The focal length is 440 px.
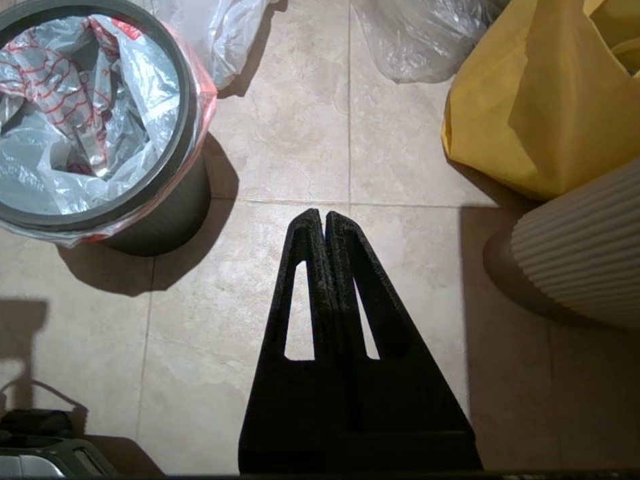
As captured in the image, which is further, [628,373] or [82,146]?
[628,373]

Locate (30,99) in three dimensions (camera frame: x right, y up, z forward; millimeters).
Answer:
(-319, 155, 454)

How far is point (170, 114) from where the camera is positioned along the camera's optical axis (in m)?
0.433

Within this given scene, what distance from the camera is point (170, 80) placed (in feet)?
1.440

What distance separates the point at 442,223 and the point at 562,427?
0.337 metres

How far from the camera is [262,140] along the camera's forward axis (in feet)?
2.313

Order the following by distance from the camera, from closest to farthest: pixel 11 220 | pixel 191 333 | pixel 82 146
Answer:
1. pixel 11 220
2. pixel 82 146
3. pixel 191 333

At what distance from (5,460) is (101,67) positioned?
0.416 meters

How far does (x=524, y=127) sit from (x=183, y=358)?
1.835 feet

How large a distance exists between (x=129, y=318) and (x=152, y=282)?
0.209ft

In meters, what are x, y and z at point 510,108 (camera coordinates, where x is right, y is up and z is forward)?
(0.236, 0.164, 0.555)

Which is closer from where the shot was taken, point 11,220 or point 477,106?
point 11,220

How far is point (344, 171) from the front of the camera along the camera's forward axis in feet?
2.268

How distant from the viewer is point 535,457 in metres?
0.630

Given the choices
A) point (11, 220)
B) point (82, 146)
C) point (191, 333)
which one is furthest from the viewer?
point (191, 333)

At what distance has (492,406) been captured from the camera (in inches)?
25.25

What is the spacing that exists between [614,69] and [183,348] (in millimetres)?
607

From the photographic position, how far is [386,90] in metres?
0.714

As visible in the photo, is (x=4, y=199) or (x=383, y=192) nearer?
(x=4, y=199)

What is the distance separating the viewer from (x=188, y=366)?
2.061ft

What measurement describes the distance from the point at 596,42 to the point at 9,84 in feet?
1.909

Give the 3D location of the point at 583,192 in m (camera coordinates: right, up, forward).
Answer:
(0.274, 0.050, 0.472)

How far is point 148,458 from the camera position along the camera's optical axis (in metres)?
0.596
